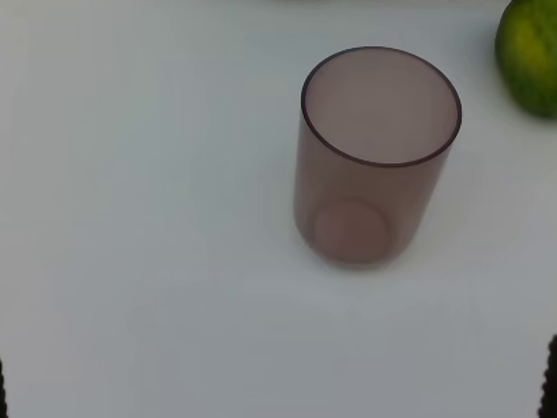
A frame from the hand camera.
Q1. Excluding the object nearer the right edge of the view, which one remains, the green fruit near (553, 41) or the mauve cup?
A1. The mauve cup

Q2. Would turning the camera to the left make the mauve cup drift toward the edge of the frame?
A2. Yes

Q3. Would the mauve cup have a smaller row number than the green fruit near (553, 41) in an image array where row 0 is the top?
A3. No

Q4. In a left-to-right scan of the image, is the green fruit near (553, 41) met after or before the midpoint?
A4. After

